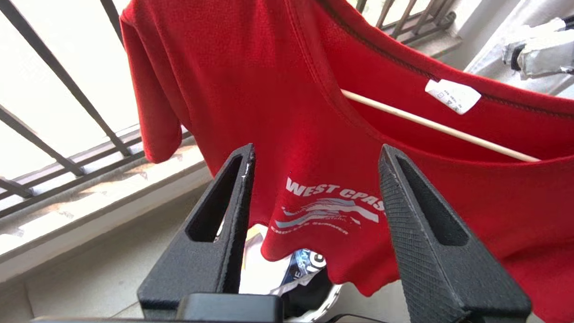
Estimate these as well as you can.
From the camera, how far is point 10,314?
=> 1019 millimeters
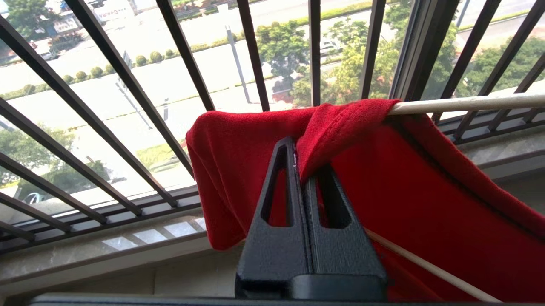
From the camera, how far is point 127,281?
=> 1291 millimeters
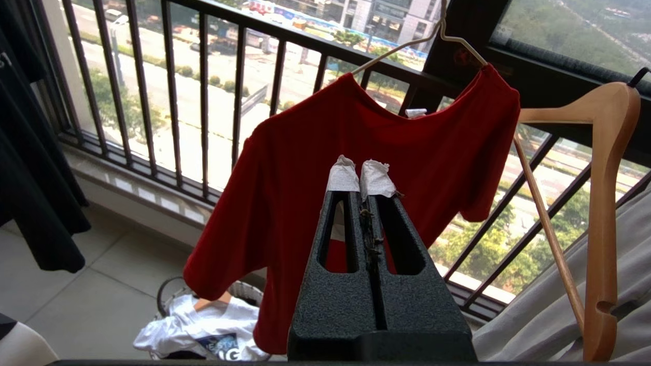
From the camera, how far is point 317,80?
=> 1041 millimeters
